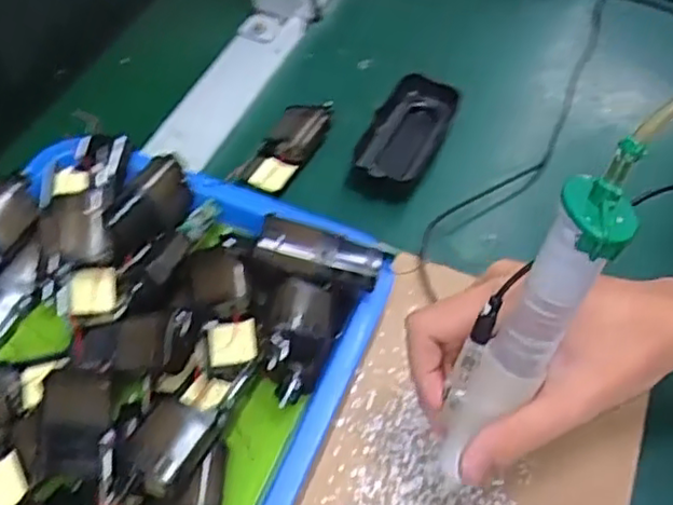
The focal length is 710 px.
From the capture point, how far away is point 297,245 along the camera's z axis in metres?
0.43

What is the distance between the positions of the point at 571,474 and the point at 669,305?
121 millimetres

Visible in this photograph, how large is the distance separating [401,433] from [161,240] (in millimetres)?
190

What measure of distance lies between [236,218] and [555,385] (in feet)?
0.81

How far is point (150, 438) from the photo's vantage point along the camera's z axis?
0.36 meters

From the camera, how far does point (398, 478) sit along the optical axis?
40.1 cm

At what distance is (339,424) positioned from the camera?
41.8 cm

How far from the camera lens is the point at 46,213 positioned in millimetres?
434

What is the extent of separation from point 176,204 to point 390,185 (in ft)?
0.49

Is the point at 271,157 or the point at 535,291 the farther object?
the point at 271,157

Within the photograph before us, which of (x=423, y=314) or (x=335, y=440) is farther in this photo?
(x=335, y=440)

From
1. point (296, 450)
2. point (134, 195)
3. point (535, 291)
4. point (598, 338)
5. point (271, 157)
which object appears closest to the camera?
point (535, 291)

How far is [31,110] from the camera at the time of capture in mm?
991

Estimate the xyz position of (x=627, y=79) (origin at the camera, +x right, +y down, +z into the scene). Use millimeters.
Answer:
(265, -158, 644)

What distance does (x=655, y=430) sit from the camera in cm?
41.4

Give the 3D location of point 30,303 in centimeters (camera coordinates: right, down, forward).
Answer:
(-19.2, 3.2, 44.4)

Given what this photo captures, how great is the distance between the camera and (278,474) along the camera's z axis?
0.40m

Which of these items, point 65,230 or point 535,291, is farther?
point 65,230

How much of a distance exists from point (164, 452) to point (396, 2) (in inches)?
19.45

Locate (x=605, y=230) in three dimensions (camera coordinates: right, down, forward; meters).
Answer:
(0.099, -0.008, 0.260)

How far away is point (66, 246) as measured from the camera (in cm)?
42.2

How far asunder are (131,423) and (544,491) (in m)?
0.23

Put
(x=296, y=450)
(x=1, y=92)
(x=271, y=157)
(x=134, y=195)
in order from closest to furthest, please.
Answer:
1. (x=296, y=450)
2. (x=134, y=195)
3. (x=271, y=157)
4. (x=1, y=92)
